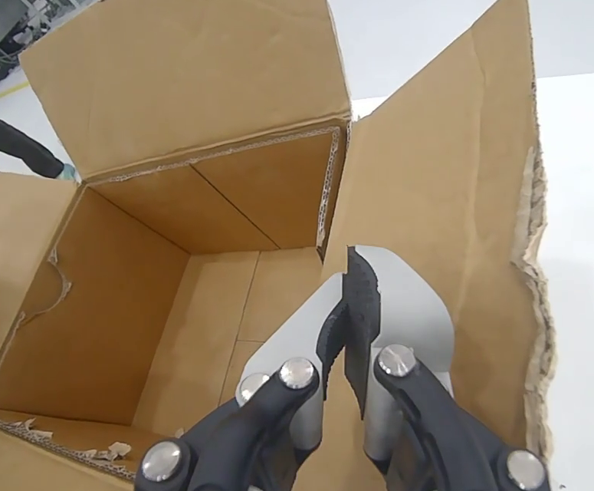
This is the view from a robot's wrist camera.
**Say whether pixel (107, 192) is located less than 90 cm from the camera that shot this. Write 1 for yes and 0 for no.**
1

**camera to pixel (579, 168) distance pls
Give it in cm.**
30.6 cm

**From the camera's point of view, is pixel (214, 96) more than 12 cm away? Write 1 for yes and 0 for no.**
1

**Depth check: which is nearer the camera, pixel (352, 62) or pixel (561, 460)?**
pixel (561, 460)

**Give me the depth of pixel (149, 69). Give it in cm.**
29.5 cm

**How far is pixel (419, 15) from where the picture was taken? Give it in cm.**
159.4 cm

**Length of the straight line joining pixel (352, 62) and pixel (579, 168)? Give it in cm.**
152.7 cm

